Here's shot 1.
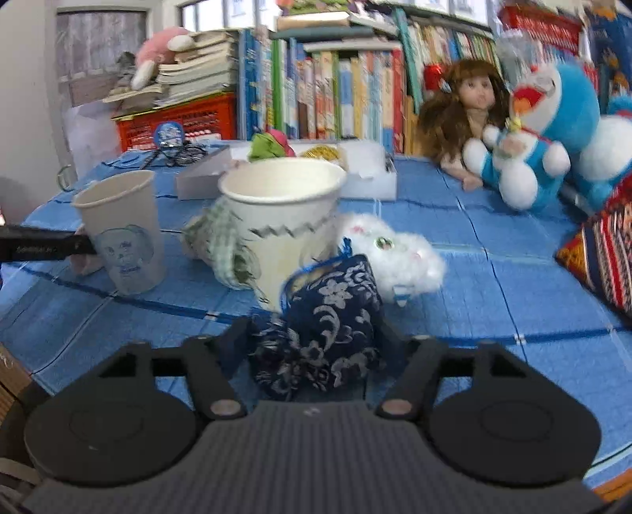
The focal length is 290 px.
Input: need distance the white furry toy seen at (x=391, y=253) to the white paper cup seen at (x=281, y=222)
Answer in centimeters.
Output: approx. 7.6 centimeters
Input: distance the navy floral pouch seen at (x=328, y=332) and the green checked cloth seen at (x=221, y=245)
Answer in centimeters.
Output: approx. 11.6 centimeters
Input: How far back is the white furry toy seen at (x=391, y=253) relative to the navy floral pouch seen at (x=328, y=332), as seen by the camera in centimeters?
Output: approx. 6.6 centimeters
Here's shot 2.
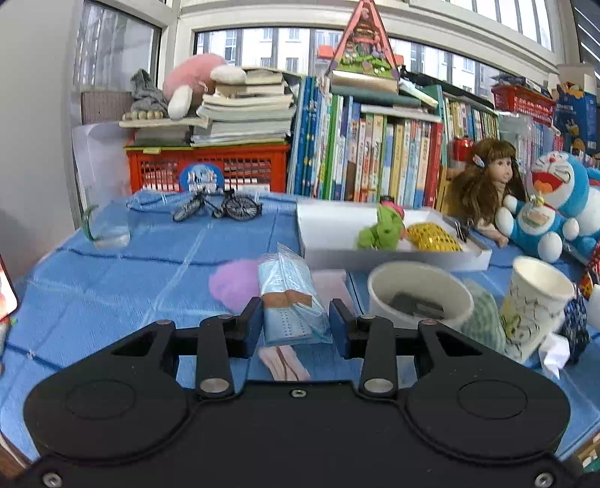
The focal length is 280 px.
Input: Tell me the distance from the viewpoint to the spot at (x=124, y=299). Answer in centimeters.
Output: approx. 26.6 centimeters
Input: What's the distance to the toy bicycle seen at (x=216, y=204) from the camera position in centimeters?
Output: approx. 54.8 centimeters
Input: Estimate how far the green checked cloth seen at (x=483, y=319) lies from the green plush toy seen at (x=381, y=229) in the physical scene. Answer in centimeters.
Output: approx. 20.4 centimeters
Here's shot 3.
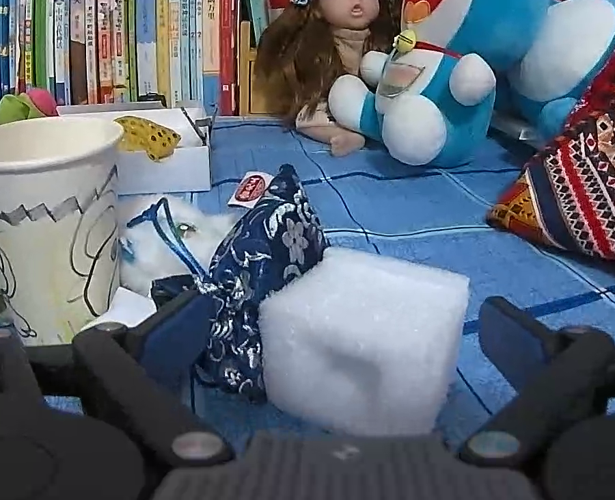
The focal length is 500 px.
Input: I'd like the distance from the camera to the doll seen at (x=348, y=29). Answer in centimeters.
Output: approx. 52.8 centimeters
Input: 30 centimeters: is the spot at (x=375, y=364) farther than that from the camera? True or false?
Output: false
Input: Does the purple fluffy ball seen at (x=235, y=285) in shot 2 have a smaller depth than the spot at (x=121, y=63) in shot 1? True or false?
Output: true
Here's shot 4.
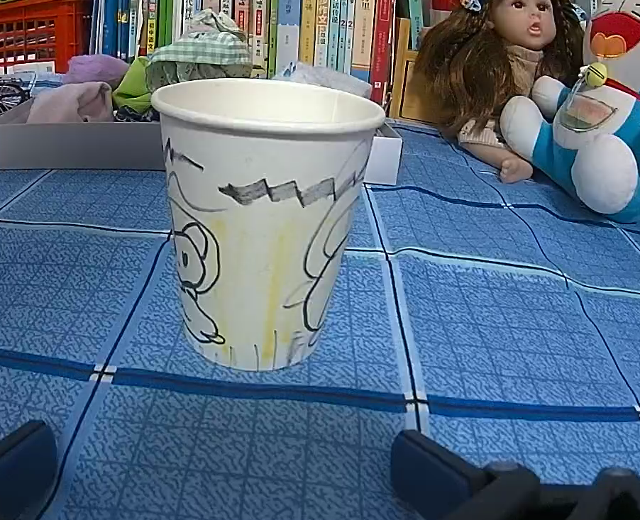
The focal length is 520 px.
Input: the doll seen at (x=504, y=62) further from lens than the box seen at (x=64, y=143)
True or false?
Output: true
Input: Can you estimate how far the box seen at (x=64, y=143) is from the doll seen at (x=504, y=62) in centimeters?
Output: approx. 41.1 centimeters
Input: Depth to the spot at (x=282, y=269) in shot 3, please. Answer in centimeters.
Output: approx. 19.6 centimeters
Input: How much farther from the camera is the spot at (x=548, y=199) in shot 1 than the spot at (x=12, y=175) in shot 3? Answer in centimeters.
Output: 13.4 centimeters
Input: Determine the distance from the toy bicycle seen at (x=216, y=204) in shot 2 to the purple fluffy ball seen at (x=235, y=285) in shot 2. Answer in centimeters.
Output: approx. 32.0 centimeters
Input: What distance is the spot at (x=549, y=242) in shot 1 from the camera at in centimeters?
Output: approx. 25.8 centimeters
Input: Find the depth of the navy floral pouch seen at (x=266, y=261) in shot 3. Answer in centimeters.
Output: approx. 19.3 centimeters
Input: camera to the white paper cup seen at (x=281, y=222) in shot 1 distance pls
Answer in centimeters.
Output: approx. 15.1 centimeters
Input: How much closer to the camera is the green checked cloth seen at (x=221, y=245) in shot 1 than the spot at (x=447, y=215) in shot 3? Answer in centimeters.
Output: 14.9 centimeters
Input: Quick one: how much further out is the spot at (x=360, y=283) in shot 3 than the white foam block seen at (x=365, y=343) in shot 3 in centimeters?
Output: approx. 2.6 centimeters
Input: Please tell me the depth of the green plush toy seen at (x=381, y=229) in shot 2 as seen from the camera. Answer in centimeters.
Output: approx. 38.2 centimeters
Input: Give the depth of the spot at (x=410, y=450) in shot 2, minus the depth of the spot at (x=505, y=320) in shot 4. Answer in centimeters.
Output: -19.6 centimeters
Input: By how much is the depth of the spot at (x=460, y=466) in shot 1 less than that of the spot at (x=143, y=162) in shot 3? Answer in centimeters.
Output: 33.3 centimeters
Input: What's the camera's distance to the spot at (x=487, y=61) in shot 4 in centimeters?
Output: approx. 49.0 centimeters
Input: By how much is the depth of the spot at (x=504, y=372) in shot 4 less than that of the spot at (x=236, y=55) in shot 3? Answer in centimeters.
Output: 41.4 centimeters
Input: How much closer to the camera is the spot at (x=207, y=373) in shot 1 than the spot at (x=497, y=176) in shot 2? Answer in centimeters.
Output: 42.9 centimeters
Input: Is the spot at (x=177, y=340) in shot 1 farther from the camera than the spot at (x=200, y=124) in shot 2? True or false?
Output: false
